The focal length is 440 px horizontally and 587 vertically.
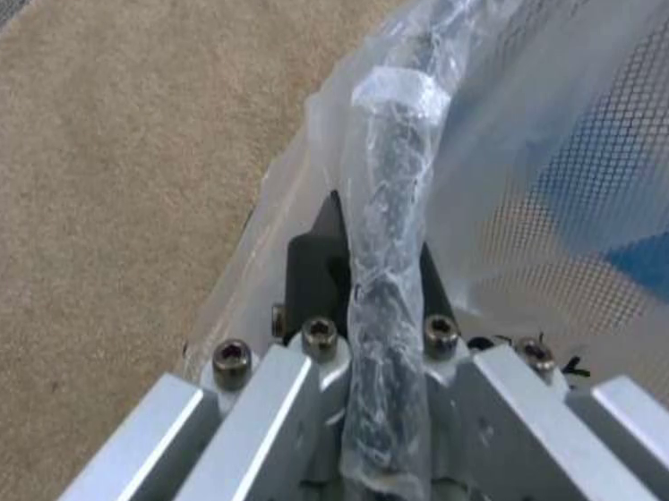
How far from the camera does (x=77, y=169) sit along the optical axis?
15.55 inches

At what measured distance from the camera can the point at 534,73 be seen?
0.169 m

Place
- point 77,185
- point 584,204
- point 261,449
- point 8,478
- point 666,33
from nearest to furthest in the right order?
point 261,449, point 666,33, point 584,204, point 8,478, point 77,185

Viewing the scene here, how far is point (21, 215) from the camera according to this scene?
363 millimetres

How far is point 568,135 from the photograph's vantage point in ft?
0.643

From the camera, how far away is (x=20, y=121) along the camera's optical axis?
0.389 metres

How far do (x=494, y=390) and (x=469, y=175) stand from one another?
132mm

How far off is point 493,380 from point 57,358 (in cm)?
36.3

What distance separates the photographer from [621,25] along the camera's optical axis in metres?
0.159

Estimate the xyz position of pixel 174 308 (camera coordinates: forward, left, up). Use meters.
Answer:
(0.387, 0.145, -0.039)

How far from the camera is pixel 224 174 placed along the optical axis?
450mm

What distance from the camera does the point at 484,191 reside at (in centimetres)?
21.5

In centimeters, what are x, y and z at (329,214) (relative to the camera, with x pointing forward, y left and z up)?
(13.1, 0.2, 0.8)

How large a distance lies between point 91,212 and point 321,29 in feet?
1.139

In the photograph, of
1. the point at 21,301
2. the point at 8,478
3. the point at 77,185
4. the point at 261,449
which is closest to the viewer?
the point at 261,449

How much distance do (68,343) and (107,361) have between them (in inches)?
1.30

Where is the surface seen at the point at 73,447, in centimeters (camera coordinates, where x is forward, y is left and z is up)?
(32.3, 20.0, -11.4)

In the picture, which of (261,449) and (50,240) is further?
(50,240)

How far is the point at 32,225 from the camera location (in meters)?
0.364

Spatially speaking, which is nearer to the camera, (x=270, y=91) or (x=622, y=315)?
(x=622, y=315)

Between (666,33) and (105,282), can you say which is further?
(105,282)

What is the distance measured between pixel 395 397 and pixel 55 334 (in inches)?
13.69

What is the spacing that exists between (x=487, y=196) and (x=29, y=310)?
355mm
